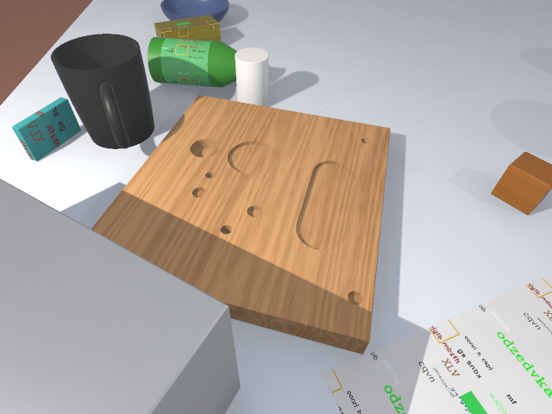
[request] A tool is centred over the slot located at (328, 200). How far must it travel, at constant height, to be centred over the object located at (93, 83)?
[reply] About 22.6 centimetres
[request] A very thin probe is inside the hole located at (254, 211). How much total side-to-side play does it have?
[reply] About 1.1 centimetres
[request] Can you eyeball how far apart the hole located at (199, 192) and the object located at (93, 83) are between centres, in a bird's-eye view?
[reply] About 14.3 centimetres
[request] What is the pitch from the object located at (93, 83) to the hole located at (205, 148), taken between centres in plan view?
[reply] About 10.6 centimetres
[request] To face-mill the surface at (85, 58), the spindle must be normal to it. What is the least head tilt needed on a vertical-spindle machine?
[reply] About 89 degrees
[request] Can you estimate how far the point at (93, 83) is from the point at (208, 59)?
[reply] About 13.9 centimetres
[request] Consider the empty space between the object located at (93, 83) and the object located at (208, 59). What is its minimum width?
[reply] About 4.7 centimetres
